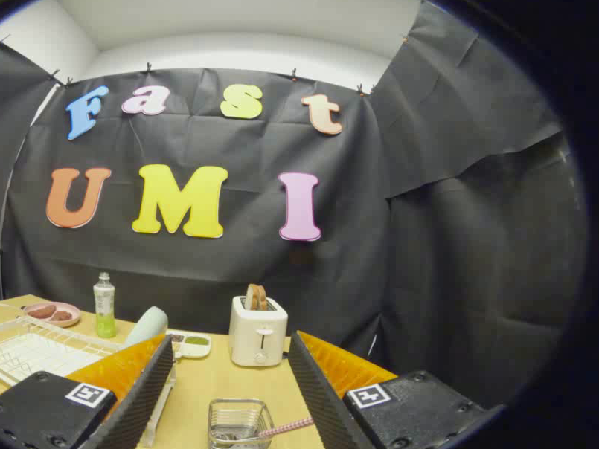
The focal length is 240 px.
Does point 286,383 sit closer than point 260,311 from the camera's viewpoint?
Yes

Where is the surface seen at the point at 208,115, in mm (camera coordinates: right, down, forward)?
(-358, -556, 889)

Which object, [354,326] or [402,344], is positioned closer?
[402,344]

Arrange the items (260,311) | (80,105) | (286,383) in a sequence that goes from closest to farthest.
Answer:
1. (286,383)
2. (260,311)
3. (80,105)

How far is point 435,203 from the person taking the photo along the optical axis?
73.5 cm

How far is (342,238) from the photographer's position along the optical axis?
946mm

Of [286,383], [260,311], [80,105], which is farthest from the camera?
[80,105]

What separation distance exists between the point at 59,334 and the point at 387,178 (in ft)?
4.392

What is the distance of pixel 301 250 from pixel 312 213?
16.3cm

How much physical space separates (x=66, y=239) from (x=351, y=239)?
1178mm

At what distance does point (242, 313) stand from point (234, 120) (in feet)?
2.836

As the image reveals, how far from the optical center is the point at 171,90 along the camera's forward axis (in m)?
0.861

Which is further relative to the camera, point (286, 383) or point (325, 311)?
point (325, 311)

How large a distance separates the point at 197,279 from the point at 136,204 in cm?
40.7

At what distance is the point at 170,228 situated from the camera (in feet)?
2.539

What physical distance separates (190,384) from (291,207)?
737 millimetres

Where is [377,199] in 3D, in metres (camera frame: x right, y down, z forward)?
(0.341, -0.123, 0.987)

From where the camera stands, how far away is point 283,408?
28.7 cm

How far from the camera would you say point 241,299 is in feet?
2.005

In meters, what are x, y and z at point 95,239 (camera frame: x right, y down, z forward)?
(-0.764, 0.056, 0.668)

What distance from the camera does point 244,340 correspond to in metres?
0.455

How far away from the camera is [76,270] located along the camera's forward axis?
0.614 metres

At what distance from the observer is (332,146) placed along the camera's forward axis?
0.990 meters
